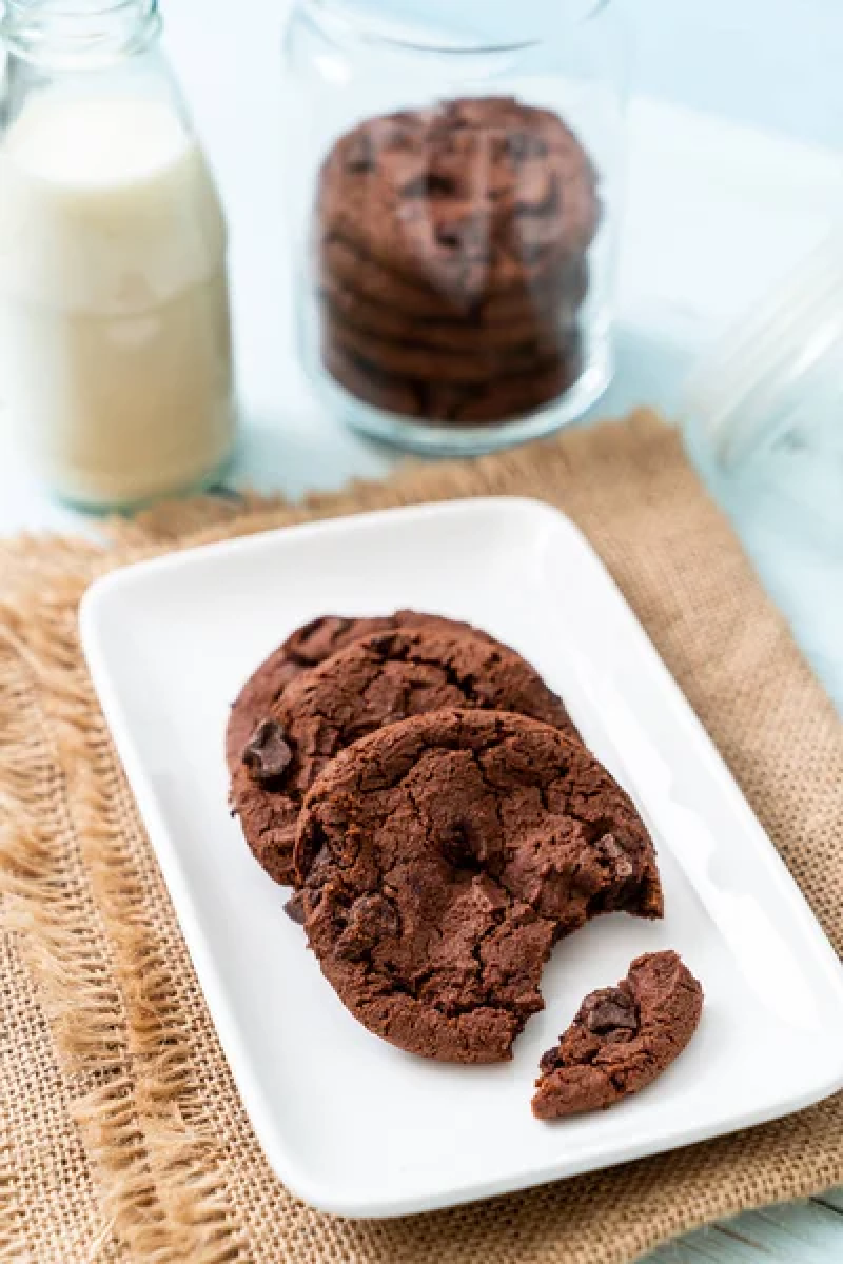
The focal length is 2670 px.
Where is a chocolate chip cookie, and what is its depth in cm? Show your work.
Position in the image: (460, 875)
Edge pixels: (338, 993), (586, 753)
Apparent size = √((586 − 338)² + (993 − 753)²) = 345 px
Physical size ≈ 7.2 cm
Depth = focal length × physical size / apparent size = 2670 × 7.2 / 345 = 55.7 cm
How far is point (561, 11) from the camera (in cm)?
70.0
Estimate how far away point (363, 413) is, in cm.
72.7
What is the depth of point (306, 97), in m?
0.72
